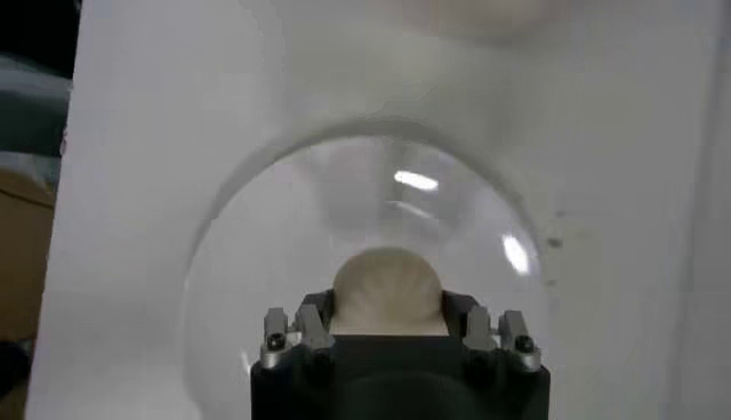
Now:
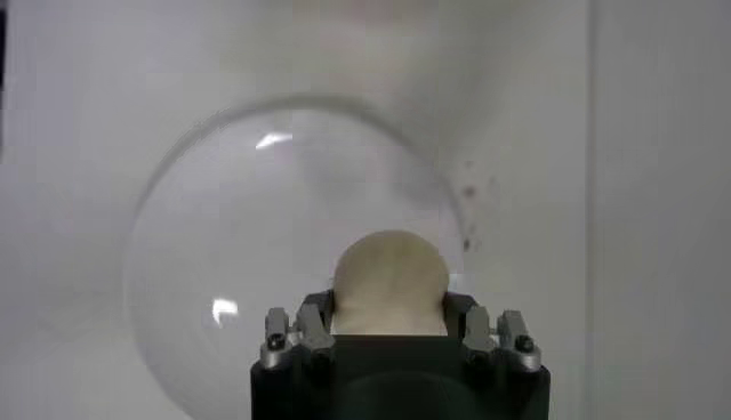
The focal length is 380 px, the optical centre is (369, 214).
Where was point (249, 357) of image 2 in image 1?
hidden
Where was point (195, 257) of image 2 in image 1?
[255, 288]
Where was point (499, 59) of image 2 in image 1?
[608, 97]
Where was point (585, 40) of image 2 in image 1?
[709, 82]
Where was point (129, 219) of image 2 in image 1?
[189, 239]
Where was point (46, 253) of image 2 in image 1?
[101, 267]
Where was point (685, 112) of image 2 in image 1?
out of view
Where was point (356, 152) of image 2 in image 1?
[441, 190]
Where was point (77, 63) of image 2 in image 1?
[151, 63]
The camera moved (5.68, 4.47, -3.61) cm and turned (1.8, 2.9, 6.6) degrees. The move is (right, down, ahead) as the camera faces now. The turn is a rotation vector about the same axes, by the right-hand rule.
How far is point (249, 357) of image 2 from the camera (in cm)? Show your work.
Same point in image 1: hidden, so can't triangulate
Depth ≈ 36.1 cm
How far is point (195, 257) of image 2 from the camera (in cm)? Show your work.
Same point in image 1: (255, 288)
Lens distortion: small
Corrected for the turn = (255, 288) rotated by (-1.8, -2.9, -6.6) degrees = (243, 316)
Parallax in y = 316 - 257 = 59 px
Pixels from centre = 316 - 214 = 102 px
Depth = (focal length * move down - pixels from centre * move ahead) / parallax = (380 * 4.47 - 102 * (-3.61)) / 59 = (1698.6 - (-368.22)) / 59 = 2066.82 / 59 = 35.0 cm
